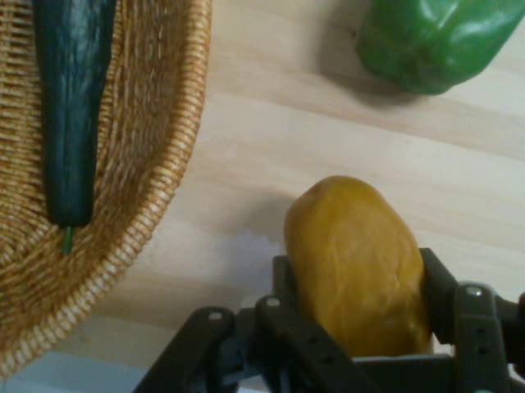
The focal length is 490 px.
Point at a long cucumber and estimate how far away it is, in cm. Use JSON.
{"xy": [72, 106], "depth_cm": 21.8}
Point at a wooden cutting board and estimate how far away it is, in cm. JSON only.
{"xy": [312, 155], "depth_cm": 25.3}
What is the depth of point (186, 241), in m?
0.242
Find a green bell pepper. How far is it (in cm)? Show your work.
Location: (431, 36)
Endpoints: (357, 47), (501, 47)
Span in the image = 501 - 357 = 144 px
True span ≈ 6.5 cm
Depth = focal length · true span / span in the image = 490 · 6.5 / 144 = 22.1 cm
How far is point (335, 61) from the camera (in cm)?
25.9
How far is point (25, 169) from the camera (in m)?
0.233
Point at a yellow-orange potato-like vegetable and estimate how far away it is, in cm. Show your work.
Location: (356, 259)
Endpoints: (295, 274), (422, 260)
Span in the image = √((422 - 295)² + (274 - 260)²) = 128 px
True span ≈ 4.1 cm
Depth = focal length · true span / span in the image = 490 · 4.1 / 128 = 15.7 cm
